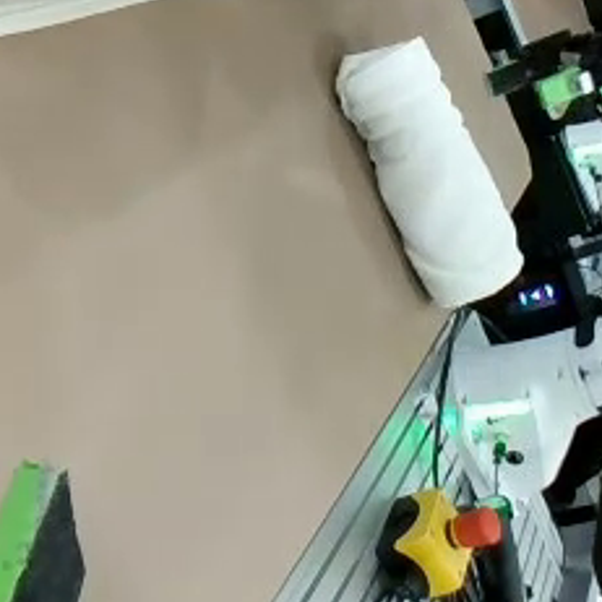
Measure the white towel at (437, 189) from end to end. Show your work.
Actual span ≈ 20.7 cm
Endpoints: (376, 50), (485, 295)
Span in the image = √((485 − 376)² + (295 − 50)²) = 268 px
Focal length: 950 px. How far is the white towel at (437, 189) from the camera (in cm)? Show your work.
Distance from the camera = focal length × actual span ÷ span in the image = 950 × 20.7 ÷ 268 = 73.4 cm
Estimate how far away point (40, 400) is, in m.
0.370
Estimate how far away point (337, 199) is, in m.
0.675
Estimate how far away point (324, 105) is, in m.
0.702
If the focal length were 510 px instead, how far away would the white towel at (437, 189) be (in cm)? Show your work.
Distance from the camera = focal length × actual span ÷ span in the image = 510 × 20.7 ÷ 268 = 39.4 cm
